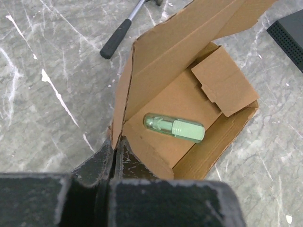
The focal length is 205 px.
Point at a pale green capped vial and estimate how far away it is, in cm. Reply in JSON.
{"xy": [174, 127], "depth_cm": 26.3}
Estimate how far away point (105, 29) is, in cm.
33.4
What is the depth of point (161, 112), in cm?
28.4
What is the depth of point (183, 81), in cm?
30.0
